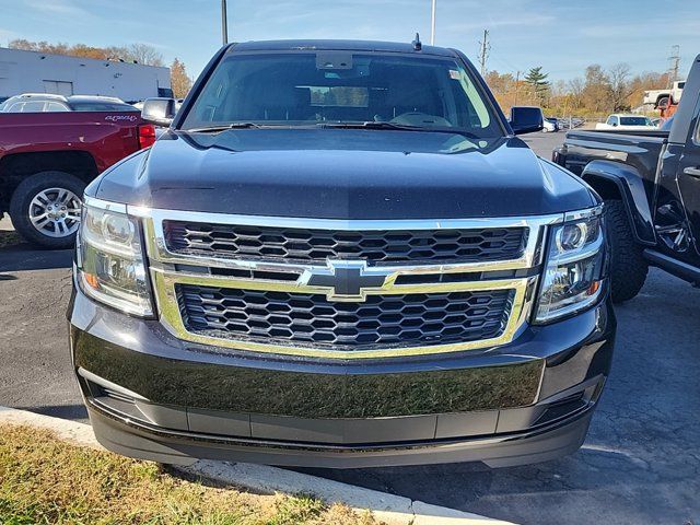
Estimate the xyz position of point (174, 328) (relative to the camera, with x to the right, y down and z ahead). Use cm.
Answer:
(-55, 21, 187)

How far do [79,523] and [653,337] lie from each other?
3774 mm

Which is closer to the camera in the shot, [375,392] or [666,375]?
[375,392]

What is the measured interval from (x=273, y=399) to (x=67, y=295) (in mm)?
3641

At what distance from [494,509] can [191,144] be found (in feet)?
6.28

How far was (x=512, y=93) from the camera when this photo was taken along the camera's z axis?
7731 centimetres

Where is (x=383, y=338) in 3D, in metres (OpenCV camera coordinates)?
(0.10, 0.24, 1.85)

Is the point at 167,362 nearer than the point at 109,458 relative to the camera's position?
Yes

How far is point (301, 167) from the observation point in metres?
2.01

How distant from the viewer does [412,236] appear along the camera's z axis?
1804mm

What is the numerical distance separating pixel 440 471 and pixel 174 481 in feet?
3.67

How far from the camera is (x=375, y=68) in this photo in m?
3.53

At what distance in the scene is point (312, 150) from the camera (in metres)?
2.28

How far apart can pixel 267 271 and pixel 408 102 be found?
1.93 m

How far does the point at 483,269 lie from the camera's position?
1.84 m

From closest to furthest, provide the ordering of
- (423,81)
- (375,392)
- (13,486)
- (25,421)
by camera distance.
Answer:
(375,392), (13,486), (25,421), (423,81)

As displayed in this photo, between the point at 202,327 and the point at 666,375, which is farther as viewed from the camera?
the point at 666,375

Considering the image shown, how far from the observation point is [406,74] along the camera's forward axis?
354 centimetres

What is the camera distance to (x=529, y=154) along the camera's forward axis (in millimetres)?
2492

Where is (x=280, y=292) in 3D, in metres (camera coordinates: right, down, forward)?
(-0.21, 0.09, 1.84)

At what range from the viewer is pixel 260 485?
7.79ft

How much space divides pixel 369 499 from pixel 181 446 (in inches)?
30.8

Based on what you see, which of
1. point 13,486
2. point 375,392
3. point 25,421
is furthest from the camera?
point 25,421
